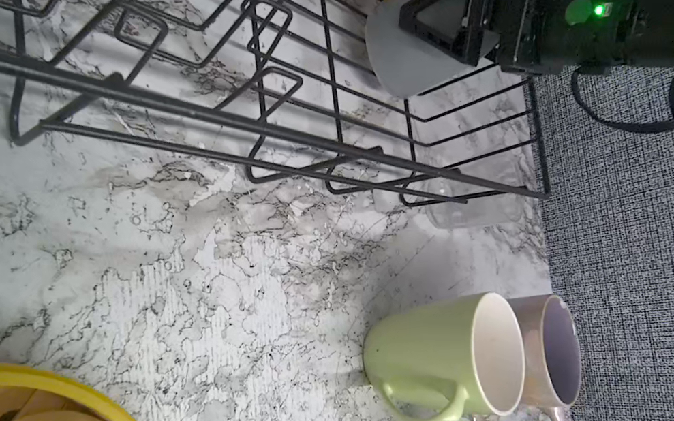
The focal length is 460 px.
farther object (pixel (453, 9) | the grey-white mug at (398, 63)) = The grey-white mug at (398, 63).
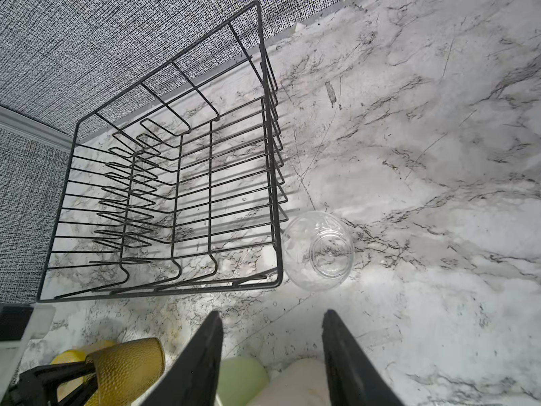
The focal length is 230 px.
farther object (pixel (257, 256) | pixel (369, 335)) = Pixel (257, 256).
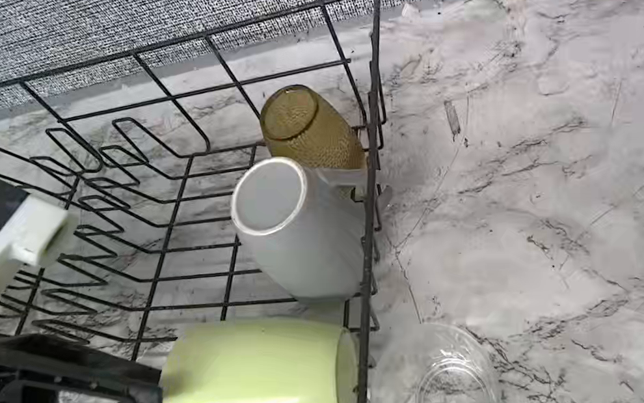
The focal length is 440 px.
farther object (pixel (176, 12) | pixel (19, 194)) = Pixel (176, 12).
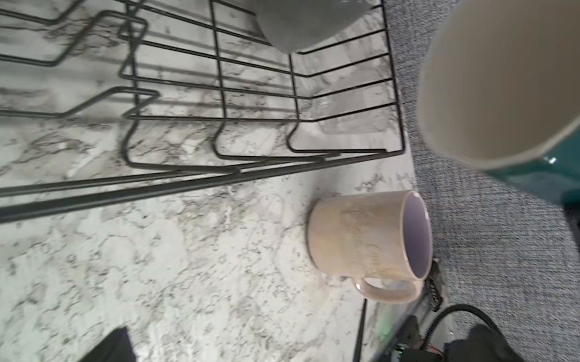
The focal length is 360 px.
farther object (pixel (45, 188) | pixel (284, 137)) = Pixel (284, 137).
